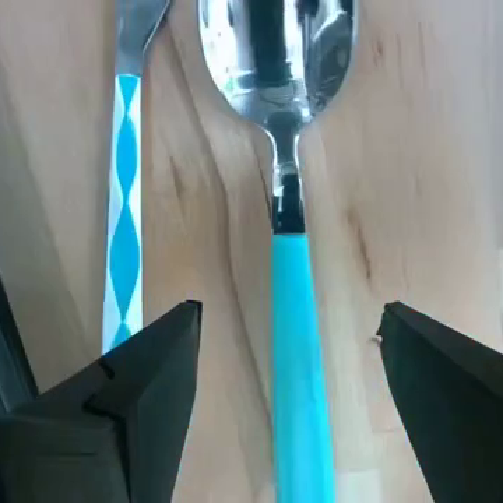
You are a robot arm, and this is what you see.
Would the striped-handled knife seen at (x=127, y=64) survive a crop that discards the left half of the image?
no
After the spoon seen at (x=277, y=42) and the striped-handled knife seen at (x=127, y=64) trade places, the striped-handled knife seen at (x=127, y=64) ends up on which side of where it started in the image, left or right?
right
